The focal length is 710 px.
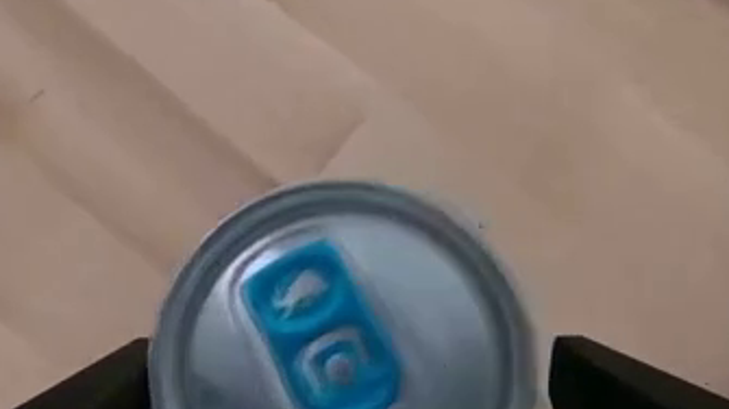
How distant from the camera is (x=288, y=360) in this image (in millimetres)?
91

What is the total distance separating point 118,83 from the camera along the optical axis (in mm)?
230

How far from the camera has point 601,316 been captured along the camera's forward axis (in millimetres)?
227

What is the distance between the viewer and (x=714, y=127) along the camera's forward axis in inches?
9.10

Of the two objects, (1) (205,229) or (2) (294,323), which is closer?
(2) (294,323)

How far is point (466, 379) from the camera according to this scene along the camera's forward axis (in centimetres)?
9.2

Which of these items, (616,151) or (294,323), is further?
(616,151)

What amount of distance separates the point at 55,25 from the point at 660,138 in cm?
20.0

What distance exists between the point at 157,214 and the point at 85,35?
6.5 cm

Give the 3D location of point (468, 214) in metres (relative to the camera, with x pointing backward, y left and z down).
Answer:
(-0.228, -0.032, 0.003)

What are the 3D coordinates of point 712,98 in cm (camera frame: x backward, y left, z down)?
(-23.2, -10.8, -3.2)

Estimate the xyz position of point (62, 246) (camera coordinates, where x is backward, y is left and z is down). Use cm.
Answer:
(-22.6, 10.1, 1.4)

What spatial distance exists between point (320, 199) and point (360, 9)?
15.1 cm

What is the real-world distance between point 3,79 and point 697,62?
225mm

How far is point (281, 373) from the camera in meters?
0.091

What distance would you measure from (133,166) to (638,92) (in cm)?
16.3

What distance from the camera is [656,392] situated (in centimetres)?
8.6

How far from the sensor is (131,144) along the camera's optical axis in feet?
0.749

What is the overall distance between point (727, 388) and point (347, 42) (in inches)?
6.35

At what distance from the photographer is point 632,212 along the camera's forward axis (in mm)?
229

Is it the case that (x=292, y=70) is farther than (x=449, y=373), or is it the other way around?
(x=292, y=70)
